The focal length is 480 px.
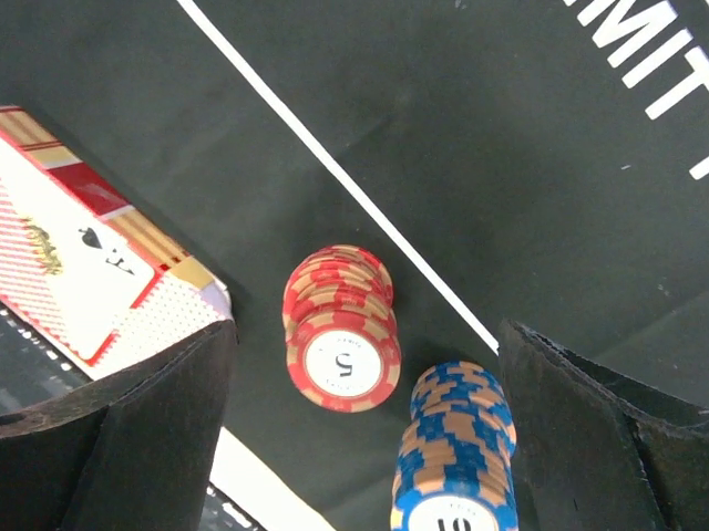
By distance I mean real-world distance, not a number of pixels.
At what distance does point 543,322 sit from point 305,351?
96 millimetres

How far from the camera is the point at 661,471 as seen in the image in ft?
0.215

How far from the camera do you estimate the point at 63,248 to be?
19.1 centimetres

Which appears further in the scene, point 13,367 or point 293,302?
point 13,367

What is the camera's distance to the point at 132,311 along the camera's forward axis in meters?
0.197

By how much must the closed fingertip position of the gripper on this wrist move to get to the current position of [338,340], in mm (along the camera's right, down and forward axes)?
(-8, -3, 14)

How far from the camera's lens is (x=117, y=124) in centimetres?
19.2

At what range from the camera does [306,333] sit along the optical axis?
16.4 cm

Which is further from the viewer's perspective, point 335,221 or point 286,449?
point 286,449

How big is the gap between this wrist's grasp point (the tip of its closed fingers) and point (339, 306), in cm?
2.2

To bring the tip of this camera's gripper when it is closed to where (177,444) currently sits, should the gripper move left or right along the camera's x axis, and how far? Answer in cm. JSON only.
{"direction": "left", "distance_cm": 4.1}

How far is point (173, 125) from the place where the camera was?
0.618 feet

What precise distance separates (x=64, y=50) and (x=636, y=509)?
0.225m

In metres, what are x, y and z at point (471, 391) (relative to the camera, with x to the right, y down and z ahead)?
(0.045, 0.048, 0.181)

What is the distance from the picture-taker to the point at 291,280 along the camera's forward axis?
0.183m

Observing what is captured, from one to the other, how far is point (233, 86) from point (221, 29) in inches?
0.77

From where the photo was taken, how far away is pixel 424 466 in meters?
0.151

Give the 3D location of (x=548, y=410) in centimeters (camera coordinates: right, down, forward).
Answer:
(4.4, 3.3, 10.6)

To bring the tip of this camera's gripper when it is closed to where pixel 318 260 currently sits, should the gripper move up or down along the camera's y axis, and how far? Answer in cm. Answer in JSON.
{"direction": "up", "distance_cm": 3.0}

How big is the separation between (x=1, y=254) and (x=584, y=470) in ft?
0.719

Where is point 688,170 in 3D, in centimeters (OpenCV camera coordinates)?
(11.5, -3.3, 16.1)

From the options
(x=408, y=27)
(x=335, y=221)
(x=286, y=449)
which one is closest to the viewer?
(x=408, y=27)

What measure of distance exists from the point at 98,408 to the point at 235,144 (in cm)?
12.8

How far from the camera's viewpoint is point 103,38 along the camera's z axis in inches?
7.14

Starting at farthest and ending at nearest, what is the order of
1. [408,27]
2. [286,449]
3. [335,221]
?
[286,449], [335,221], [408,27]

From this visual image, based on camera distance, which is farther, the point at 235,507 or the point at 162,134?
the point at 235,507

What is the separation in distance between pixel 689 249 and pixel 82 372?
0.886ft
